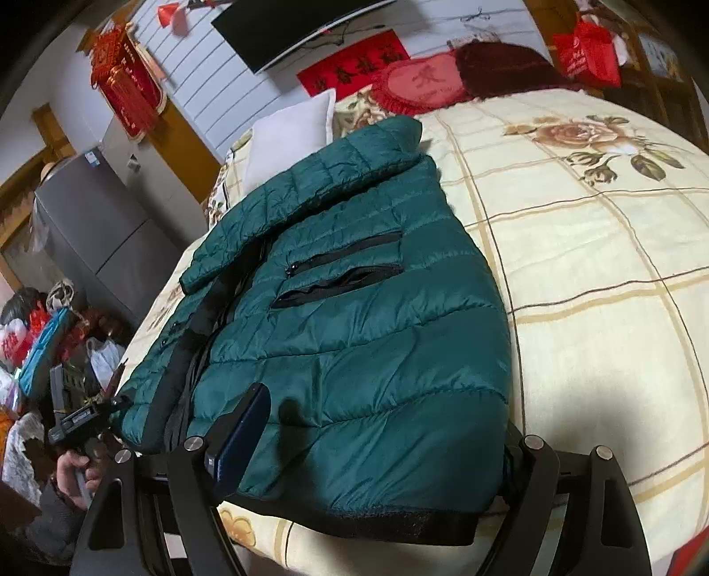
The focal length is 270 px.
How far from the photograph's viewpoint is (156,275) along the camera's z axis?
4.304 feet

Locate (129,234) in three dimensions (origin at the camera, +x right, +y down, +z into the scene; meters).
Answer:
(-1.327, -0.467, 1.129)

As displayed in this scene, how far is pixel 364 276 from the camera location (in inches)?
6.75

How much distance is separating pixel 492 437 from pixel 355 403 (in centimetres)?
5.7

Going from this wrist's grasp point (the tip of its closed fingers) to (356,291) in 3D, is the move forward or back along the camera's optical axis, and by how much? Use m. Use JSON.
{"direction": "forward", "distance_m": 0.030}

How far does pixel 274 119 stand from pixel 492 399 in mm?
1159

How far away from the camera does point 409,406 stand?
9.6cm

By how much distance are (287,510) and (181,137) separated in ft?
5.883

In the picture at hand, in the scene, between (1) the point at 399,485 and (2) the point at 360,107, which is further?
(2) the point at 360,107

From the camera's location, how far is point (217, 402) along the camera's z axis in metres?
0.164

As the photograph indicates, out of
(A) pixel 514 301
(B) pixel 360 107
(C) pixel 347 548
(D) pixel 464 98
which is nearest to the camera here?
(C) pixel 347 548

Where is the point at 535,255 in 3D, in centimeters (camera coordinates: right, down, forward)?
(11.3, -3.7, 14.4)

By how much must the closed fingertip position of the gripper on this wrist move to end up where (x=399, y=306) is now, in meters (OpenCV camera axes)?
(0.020, -0.040, 0.005)

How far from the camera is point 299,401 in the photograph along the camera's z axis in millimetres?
127

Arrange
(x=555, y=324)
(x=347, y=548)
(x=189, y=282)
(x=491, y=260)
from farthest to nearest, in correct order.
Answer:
(x=189, y=282) > (x=491, y=260) > (x=555, y=324) > (x=347, y=548)

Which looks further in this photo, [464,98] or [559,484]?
[464,98]

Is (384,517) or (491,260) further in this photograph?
(491,260)

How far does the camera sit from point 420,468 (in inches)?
2.92

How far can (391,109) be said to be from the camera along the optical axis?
868 millimetres

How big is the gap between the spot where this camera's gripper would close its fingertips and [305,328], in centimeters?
5.4

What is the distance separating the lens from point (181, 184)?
1383mm

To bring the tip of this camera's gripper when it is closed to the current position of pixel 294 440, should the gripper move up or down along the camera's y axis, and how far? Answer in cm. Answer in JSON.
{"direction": "down", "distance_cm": 2.1}

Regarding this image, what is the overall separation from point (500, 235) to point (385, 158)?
0.583 feet

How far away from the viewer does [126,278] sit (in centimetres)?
110.6

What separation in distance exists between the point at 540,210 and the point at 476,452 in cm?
18.9

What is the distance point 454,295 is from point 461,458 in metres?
0.073

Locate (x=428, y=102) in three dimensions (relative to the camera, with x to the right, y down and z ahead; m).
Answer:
(0.272, -0.804, 0.780)
